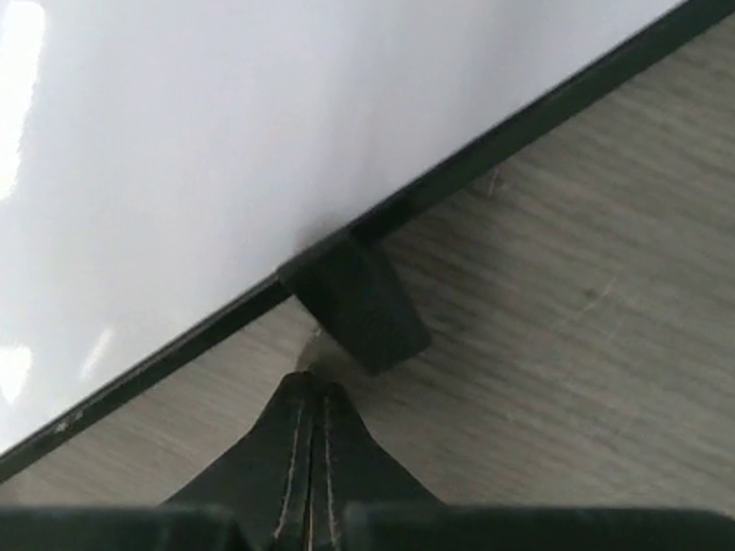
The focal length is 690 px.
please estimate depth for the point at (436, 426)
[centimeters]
Approximately 14.6 centimeters
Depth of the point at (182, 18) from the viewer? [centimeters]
Approximately 13.2 centimeters
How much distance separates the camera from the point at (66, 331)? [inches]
Approximately 6.1 inches
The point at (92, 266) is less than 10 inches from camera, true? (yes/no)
Yes
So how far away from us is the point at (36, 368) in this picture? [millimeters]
Approximately 159 millimeters
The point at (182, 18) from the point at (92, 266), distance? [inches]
Approximately 2.2 inches
